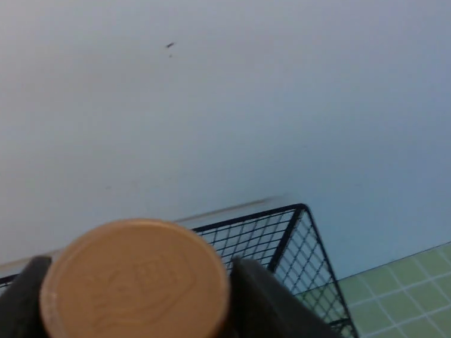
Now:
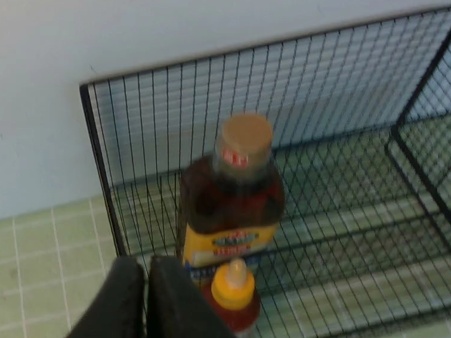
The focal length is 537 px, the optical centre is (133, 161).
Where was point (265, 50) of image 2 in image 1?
hidden
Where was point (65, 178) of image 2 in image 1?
out of view
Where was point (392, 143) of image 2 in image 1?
out of view
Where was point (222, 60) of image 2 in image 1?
hidden
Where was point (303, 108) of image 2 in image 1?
hidden
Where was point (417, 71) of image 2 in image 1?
hidden
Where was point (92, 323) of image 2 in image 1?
on the gripper
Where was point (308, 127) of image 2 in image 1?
hidden
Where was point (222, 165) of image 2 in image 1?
out of view
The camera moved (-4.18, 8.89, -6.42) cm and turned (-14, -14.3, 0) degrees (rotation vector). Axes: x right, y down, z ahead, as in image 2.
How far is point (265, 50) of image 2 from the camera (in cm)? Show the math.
Same point in image 1: hidden, so can't triangulate
Depth by eye: about 51.4 cm
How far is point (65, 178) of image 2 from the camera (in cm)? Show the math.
Same point in image 1: out of view, so can't triangulate
Depth by eye: about 61.8 cm
